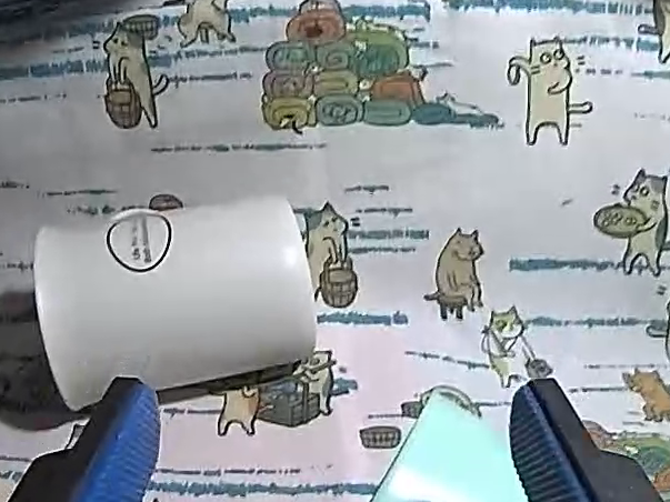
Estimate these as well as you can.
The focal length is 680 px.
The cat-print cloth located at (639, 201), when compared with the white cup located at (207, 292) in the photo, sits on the right.
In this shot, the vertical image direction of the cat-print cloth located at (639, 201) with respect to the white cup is up.
